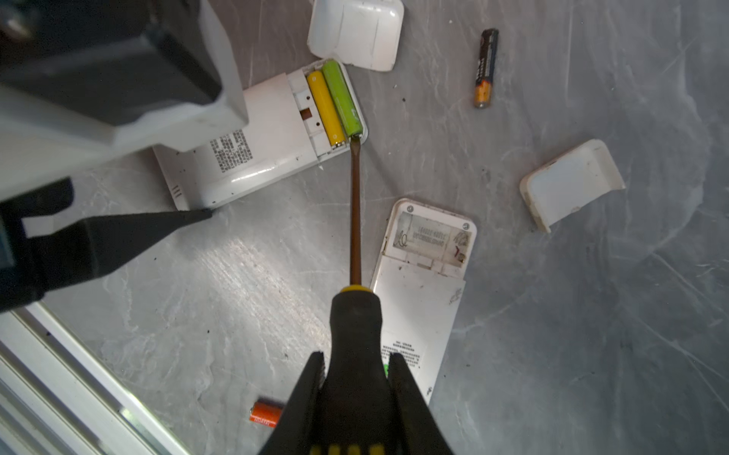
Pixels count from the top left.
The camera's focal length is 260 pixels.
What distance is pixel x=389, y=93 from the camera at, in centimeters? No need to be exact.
The depth is 17 centimeters.
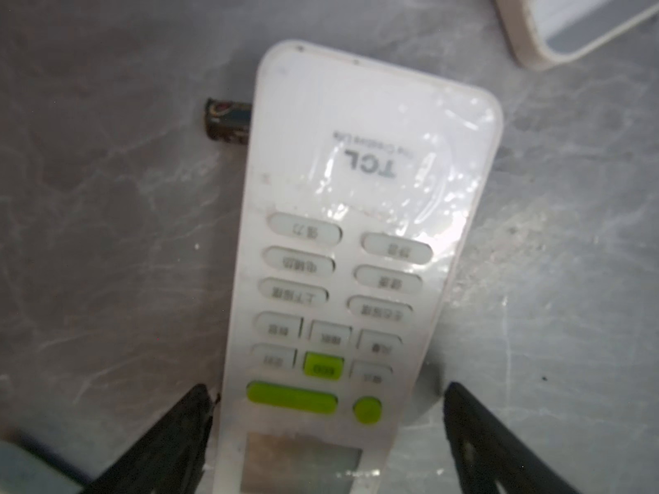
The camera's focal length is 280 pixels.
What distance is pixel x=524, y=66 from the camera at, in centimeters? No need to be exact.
The depth is 7 centimeters.
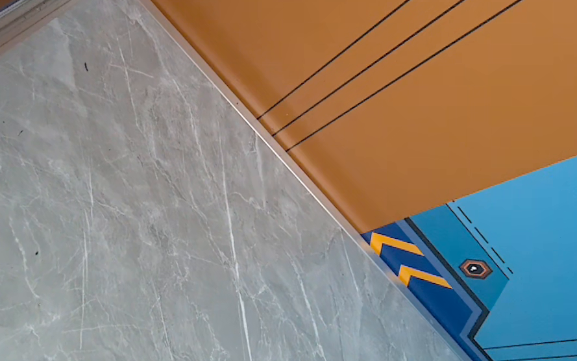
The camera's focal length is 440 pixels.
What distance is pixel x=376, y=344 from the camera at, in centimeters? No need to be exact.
The depth is 73 centimeters.
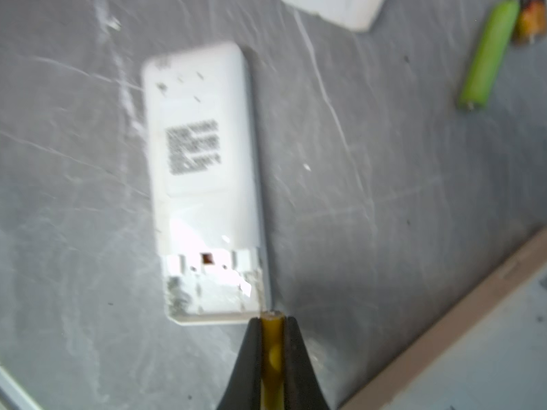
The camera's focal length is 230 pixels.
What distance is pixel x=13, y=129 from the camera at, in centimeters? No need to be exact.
The depth is 14 centimeters.
